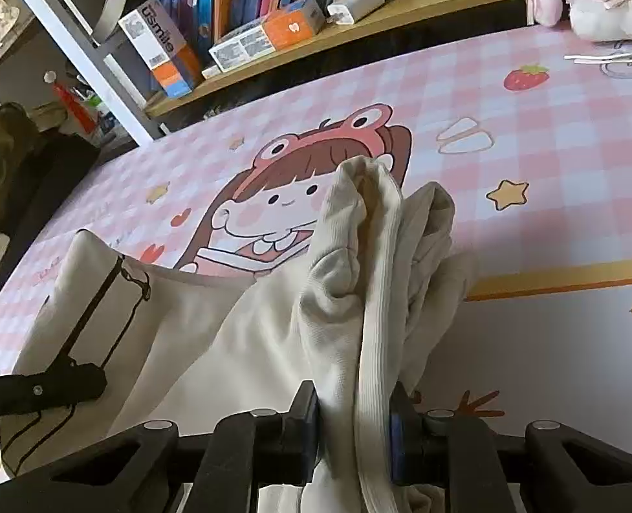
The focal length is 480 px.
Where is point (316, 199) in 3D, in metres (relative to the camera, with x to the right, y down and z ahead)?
(0.000, -0.042, 0.355)

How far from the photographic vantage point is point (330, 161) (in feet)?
1.257

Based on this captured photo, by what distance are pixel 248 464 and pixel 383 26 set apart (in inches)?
19.64

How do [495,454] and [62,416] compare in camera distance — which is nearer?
[495,454]

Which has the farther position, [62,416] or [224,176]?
[224,176]

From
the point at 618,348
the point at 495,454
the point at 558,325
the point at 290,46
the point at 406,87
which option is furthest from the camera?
the point at 290,46

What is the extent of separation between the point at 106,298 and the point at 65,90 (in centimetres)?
66.2

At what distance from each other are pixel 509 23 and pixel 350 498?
48.0 cm

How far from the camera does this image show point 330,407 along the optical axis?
0.380 ft

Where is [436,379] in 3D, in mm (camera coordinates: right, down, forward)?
(54, 55, 207)

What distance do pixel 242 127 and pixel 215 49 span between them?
0.137 metres

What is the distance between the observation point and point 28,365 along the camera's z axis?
20.4 cm

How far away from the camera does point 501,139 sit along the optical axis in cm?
29.9

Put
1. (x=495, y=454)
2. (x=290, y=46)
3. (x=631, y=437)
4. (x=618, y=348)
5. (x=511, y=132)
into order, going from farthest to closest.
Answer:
(x=290, y=46), (x=511, y=132), (x=618, y=348), (x=631, y=437), (x=495, y=454)

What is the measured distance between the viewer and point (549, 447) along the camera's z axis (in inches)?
2.86

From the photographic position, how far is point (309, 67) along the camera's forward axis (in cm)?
56.5

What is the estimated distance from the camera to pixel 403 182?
0.317 m

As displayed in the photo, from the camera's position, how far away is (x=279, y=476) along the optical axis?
0.292 ft

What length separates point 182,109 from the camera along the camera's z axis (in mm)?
688

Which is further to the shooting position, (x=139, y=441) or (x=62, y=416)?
(x=62, y=416)

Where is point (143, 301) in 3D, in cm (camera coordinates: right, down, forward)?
(-8.9, 2.3, 23.8)

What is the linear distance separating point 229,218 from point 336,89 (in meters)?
0.188

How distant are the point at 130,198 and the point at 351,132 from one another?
314 millimetres
